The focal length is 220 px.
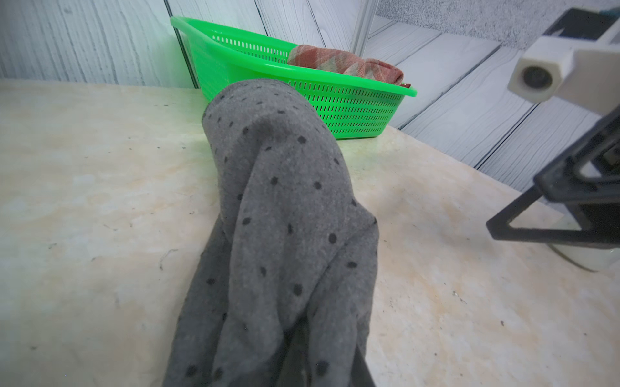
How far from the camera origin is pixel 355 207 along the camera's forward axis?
99mm

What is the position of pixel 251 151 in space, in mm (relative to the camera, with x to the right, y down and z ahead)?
(-31, -23, 109)

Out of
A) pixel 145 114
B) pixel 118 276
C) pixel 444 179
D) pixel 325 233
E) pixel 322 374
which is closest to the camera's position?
pixel 322 374

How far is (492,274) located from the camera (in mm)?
204

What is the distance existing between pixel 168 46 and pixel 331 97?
0.285 m

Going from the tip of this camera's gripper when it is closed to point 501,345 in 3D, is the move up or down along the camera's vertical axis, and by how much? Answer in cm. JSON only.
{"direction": "down", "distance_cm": 4.3}

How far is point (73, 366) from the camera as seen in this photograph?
87 mm

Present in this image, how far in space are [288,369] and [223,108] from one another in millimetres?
149

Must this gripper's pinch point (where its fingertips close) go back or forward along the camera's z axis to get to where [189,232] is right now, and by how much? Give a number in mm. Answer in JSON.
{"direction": "forward", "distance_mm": 53}

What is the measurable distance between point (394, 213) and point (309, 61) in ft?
1.046

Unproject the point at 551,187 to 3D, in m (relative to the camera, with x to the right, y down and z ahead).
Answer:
(0.122, -0.007, 0.112)

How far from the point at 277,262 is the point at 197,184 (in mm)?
138

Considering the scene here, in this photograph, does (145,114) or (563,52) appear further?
(145,114)

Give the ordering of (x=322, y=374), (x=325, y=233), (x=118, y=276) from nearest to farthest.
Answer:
(x=322, y=374) < (x=325, y=233) < (x=118, y=276)

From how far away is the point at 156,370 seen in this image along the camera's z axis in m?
0.092

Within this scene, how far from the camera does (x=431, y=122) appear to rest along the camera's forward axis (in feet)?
1.810

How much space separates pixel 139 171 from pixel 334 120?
24.6 cm

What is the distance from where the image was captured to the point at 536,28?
1.384ft

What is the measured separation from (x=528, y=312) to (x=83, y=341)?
29.2 cm

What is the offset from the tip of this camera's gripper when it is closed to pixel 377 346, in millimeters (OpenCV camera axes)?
(36, 29, 31)

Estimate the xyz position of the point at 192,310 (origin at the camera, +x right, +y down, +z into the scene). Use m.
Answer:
(-0.058, 0.048, 0.102)

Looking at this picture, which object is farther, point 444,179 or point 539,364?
point 444,179

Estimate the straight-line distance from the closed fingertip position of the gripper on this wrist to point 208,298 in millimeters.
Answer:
53

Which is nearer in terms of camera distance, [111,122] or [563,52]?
[563,52]

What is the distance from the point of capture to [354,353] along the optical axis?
68 mm

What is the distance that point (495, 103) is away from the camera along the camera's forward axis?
0.476 meters

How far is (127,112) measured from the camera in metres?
0.245
